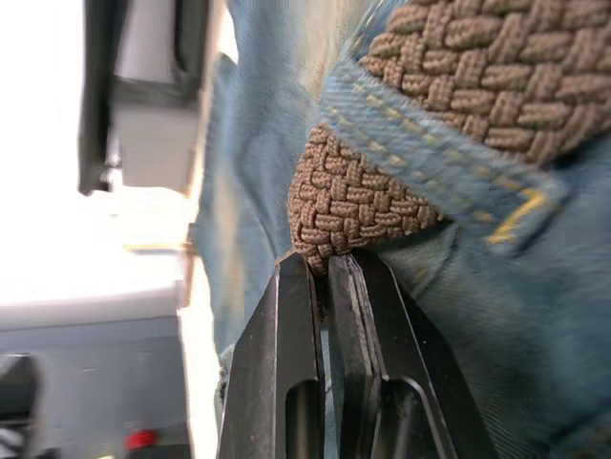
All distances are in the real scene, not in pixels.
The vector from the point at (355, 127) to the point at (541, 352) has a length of 54 millimeters.
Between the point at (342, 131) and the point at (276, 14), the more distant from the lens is the point at (276, 14).
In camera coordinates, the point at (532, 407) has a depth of 70 millimeters.
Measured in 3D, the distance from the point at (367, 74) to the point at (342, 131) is 12 millimeters.
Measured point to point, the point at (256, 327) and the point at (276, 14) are 161 millimeters apart.
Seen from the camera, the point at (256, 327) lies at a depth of 68 millimeters.
